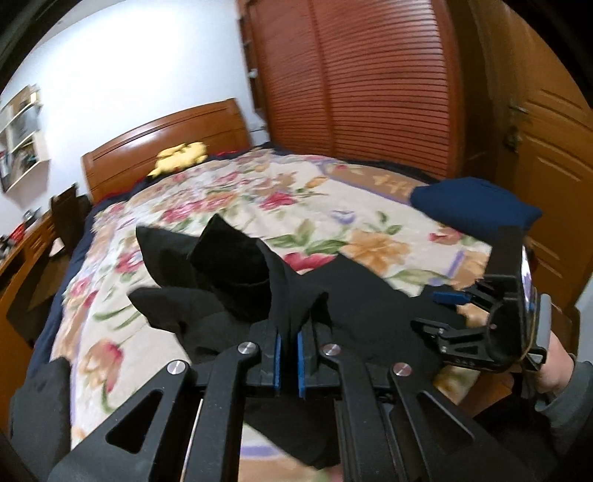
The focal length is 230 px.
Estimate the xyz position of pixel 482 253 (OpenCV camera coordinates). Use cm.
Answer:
(38.5, 0.8, 34.2)

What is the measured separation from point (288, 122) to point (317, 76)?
430 millimetres

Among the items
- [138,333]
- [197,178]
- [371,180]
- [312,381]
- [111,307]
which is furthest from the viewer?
[197,178]

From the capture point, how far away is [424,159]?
2.239ft

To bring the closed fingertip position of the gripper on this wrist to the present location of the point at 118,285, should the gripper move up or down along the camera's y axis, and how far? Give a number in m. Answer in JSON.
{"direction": "down", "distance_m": 0.061}

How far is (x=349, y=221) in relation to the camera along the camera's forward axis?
1.840ft

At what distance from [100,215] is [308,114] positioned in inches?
53.18

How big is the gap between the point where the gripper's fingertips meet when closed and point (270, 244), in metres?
0.412

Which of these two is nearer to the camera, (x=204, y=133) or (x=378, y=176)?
(x=378, y=176)

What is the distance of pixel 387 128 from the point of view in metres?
0.752

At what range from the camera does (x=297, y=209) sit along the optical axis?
2.141 feet

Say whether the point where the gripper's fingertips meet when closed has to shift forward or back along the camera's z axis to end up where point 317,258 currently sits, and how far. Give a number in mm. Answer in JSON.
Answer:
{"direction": "forward", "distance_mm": 334}

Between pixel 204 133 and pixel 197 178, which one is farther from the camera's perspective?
pixel 204 133

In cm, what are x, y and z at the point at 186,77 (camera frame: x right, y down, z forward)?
(-79.8, -131.7, 124.9)

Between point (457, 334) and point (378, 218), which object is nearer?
point (457, 334)

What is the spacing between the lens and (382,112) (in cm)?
72.8

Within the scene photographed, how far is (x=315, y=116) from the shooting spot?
1056mm

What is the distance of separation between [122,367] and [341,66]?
1224 millimetres

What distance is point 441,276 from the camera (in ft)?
1.137

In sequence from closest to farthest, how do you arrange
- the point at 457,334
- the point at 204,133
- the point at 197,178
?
1. the point at 457,334
2. the point at 197,178
3. the point at 204,133

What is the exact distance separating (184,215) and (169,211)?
0.151 metres

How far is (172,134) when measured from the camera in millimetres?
1352

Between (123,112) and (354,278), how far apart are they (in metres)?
1.847

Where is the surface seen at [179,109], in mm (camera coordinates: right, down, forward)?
(-845, -1055, 1340)

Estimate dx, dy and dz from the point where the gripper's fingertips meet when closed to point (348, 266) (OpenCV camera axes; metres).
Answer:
(0.102, -0.004, 0.268)

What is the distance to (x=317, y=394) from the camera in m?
0.063

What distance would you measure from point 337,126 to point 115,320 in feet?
3.710
